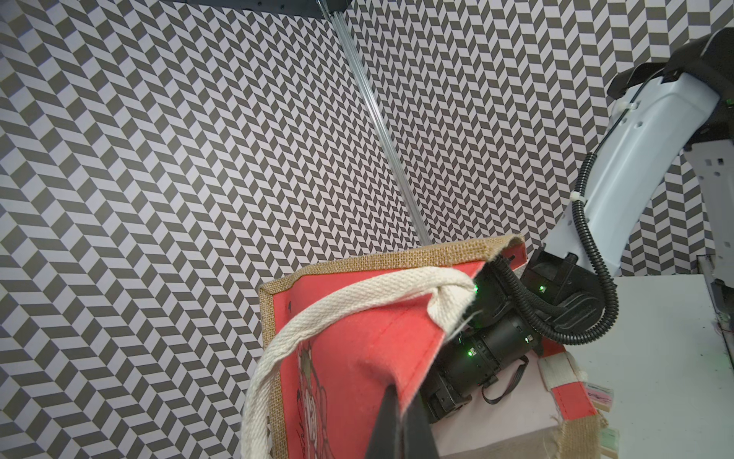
pixel (210, 60) camera depth = 56.8 cm
pixel (500, 350) camera depth = 26.5 cm
pixel (475, 61) camera depth = 66.2 cm
pixel (327, 253) camera depth = 72.7 cm
pixel (431, 97) camera depth = 76.7 cm
